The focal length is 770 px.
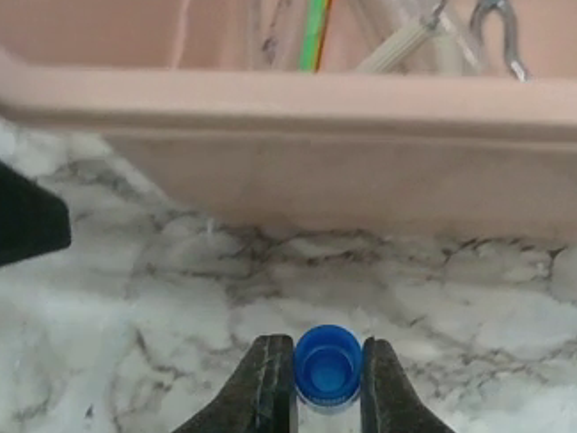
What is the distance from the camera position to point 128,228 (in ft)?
1.100

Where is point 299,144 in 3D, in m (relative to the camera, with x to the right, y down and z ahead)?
(0.003, -0.018, 0.201)

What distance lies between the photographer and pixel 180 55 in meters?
0.301

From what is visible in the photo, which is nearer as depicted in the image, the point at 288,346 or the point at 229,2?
the point at 288,346

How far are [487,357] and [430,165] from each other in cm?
10.9

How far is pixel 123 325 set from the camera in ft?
1.047

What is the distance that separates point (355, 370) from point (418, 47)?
193mm

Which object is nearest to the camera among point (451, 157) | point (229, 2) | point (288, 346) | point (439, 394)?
point (288, 346)

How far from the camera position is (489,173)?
208 millimetres

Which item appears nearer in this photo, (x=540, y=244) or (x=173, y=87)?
(x=173, y=87)

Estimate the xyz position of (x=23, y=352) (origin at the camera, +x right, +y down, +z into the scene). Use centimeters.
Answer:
(-10.8, 5.6, 32.3)

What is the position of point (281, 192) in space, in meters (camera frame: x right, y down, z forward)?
(-0.002, -0.008, 0.255)

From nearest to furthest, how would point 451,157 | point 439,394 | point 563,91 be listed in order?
point 563,91, point 451,157, point 439,394

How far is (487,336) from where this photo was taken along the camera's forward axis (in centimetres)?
28.9

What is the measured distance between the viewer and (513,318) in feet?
0.952

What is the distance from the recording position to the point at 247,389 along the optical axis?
4.48 inches

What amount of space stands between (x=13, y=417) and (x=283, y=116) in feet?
0.670

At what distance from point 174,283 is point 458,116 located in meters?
0.184

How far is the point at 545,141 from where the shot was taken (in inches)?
6.57

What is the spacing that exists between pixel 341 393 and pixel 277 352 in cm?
1.3

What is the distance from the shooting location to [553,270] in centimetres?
29.4

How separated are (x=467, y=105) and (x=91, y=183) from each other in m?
0.219

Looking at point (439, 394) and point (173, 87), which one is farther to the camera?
point (439, 394)
